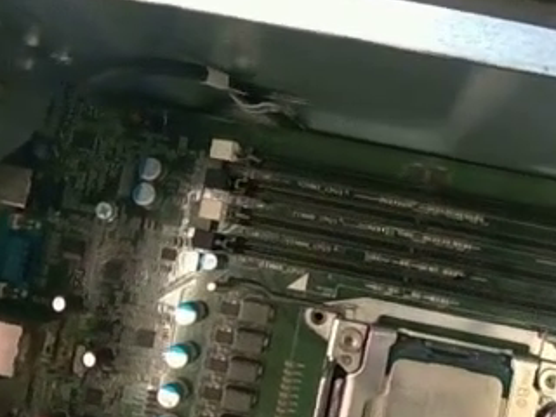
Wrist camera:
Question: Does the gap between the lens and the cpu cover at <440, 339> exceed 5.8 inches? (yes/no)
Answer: Yes

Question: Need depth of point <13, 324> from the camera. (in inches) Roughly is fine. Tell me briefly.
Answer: About 9 inches.

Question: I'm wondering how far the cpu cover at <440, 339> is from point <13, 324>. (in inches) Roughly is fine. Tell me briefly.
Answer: It's about 5 inches.

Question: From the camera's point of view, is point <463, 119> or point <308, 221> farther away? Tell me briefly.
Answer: Point <308, 221> lies farther out.

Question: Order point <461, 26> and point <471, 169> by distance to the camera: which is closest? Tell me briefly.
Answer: Closer: point <461, 26>

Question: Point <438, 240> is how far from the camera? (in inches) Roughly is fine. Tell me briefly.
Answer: About 9 inches from the camera.

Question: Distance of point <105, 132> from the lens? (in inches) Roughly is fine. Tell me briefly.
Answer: Looks like 10 inches.

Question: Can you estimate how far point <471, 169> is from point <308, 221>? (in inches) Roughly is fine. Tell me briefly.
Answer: Just about 2 inches.

